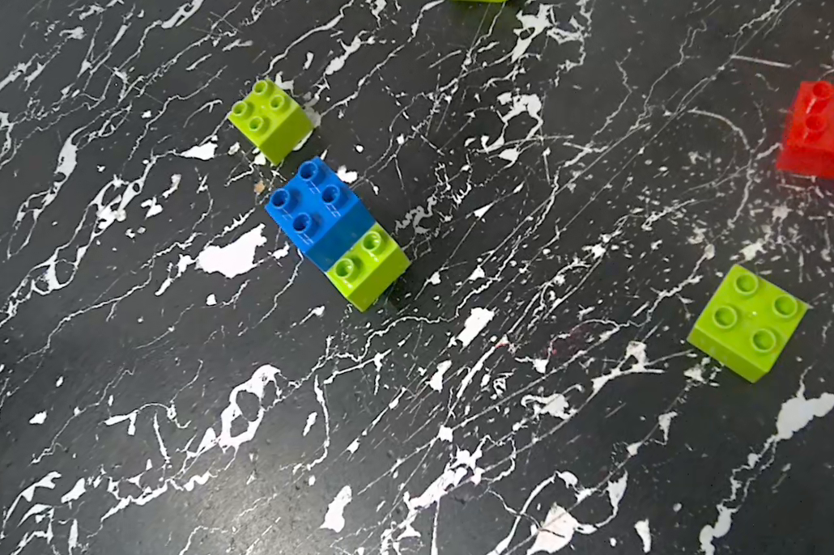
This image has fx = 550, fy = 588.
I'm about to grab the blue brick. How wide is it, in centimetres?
3.7
